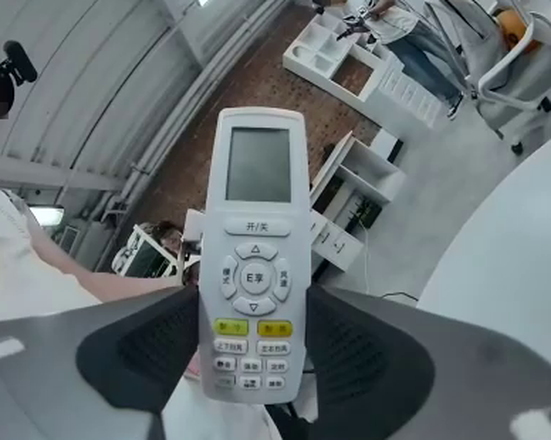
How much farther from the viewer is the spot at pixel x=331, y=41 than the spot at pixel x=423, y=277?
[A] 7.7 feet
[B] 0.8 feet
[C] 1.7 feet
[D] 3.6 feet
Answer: D
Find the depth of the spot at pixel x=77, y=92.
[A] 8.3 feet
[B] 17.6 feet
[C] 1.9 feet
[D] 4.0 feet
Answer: D
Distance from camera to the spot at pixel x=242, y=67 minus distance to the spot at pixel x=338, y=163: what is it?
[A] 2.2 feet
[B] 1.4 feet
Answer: B
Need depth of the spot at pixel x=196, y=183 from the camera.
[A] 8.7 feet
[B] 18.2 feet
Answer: A
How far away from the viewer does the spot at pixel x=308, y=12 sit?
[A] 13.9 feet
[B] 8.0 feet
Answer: B
